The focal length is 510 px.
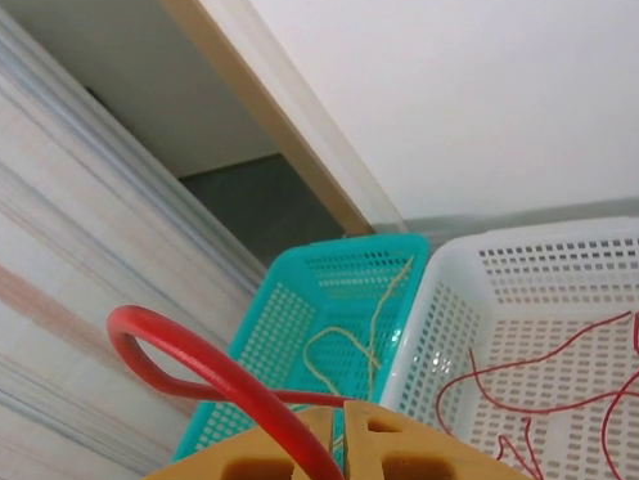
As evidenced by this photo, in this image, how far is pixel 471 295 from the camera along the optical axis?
1.911 ft

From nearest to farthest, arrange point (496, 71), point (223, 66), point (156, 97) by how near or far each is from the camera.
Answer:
1. point (496, 71)
2. point (223, 66)
3. point (156, 97)

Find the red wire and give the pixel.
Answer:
[244,387]

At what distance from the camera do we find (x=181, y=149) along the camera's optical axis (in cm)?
352.6

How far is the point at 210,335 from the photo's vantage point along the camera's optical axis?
0.883 metres

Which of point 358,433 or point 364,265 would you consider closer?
point 358,433

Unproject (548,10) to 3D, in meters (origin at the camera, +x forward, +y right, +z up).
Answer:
(0.440, 0.203, 0.203)

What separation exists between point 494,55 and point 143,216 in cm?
56.4

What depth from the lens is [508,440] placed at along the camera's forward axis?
19.21 inches

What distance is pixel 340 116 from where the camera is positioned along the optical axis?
66.1cm

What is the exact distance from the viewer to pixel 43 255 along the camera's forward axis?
69.7 centimetres

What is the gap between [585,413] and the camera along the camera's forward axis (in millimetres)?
463

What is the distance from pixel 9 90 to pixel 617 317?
2.560ft

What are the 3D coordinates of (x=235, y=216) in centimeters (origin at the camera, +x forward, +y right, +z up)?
(302.9, -49.3, 13.7)

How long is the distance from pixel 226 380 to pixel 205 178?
148.85 inches

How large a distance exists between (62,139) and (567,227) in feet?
2.172

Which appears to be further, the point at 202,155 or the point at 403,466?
the point at 202,155

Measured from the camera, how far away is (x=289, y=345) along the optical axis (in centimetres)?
73.7
